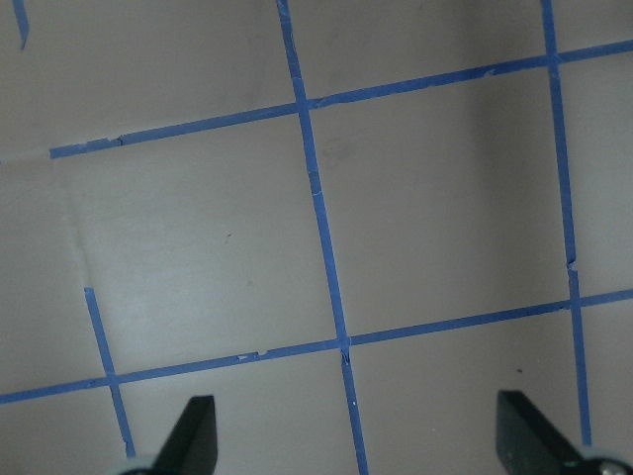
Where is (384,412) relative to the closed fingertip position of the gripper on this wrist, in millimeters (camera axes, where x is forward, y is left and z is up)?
(327, -58, -127)

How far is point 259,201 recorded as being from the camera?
453mm

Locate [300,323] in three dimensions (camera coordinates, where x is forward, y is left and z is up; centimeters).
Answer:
(47.2, 1.9, -8.8)

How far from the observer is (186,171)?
1.473ft

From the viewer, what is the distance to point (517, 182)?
44.8 cm

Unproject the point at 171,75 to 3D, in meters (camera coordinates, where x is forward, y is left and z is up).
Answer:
(0.435, 0.139, 0.153)

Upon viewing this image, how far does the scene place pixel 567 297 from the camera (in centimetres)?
46.5

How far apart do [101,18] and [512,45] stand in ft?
1.260

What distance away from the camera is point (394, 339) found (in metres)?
0.474

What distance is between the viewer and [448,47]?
42.8cm

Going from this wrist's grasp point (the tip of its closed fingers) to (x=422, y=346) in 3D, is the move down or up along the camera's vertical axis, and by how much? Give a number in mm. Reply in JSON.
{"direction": "down", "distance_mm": 55}

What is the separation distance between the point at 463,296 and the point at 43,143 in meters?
0.441

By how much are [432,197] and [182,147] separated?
24.8 centimetres

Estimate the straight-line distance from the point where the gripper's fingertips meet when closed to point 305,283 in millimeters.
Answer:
307

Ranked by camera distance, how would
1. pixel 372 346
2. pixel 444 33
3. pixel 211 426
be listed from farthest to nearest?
pixel 372 346
pixel 444 33
pixel 211 426

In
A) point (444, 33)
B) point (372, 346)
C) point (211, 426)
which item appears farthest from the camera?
point (372, 346)

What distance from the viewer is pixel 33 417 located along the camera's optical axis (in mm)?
491

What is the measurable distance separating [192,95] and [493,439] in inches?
18.48

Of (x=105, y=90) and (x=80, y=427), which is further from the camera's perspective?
(x=80, y=427)

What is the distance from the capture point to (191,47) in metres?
0.431

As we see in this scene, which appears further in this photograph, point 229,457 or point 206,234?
point 229,457

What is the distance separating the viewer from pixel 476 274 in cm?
46.3

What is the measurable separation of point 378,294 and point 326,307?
0.177 ft

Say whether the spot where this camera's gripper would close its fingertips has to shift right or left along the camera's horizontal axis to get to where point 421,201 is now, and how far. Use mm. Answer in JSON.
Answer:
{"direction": "right", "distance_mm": 90}

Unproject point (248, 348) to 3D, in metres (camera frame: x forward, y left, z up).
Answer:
(0.477, 0.072, -0.115)

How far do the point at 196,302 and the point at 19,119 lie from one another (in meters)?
0.246

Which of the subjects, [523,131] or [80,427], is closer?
[523,131]
